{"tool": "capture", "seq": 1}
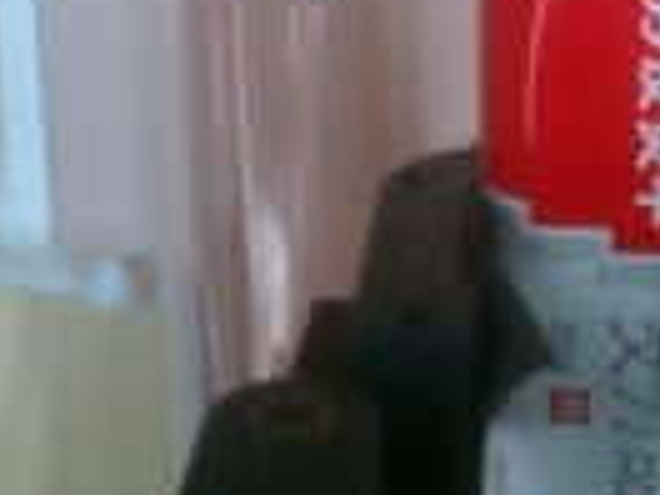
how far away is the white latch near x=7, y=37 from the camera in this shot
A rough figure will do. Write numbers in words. one hundred fourteen millimetres
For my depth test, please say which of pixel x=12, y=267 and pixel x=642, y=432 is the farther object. pixel x=12, y=267
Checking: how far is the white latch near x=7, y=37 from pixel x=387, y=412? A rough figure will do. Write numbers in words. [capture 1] sixty-four millimetres
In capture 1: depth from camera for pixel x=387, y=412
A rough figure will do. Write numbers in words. seventy-one millimetres
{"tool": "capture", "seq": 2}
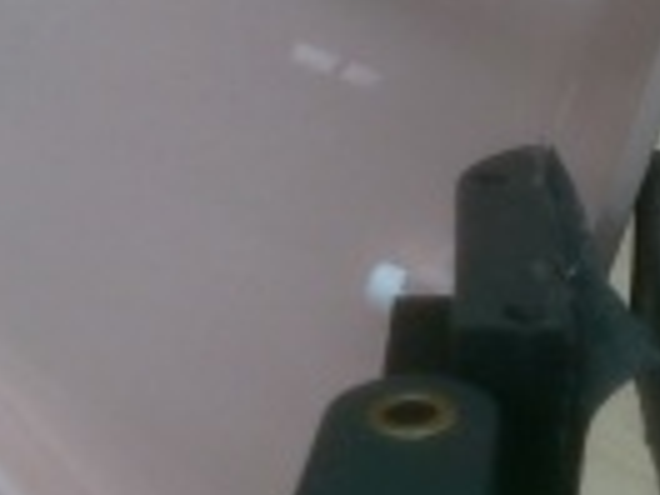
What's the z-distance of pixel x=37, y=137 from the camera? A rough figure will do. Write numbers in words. one hundred eighty-one millimetres
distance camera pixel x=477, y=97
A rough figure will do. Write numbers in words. one hundred fifty-five millimetres
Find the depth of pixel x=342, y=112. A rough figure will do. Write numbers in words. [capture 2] one hundred sixty-four millimetres
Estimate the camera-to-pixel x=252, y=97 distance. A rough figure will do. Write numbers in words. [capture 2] one hundred sixty-eight millimetres
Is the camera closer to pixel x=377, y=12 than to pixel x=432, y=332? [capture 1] no
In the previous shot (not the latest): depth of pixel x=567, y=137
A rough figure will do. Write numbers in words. seventy-six millimetres
